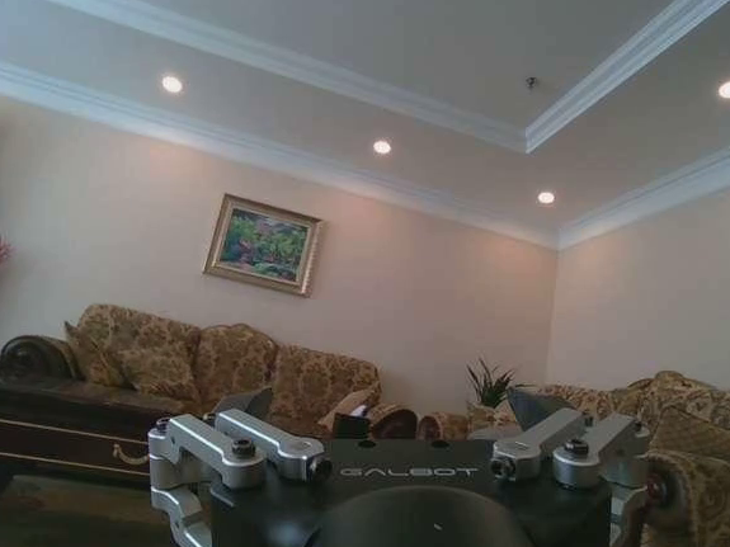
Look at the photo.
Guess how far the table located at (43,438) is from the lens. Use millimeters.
About 1465 mm.

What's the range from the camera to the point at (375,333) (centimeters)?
Depth: 394.1 cm.

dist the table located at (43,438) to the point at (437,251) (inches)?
127.9 in

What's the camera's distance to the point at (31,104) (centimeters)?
Roughly 361.4 cm from the viewpoint.

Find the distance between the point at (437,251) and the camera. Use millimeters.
Approximately 4225 mm.

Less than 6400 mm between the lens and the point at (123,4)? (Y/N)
Y

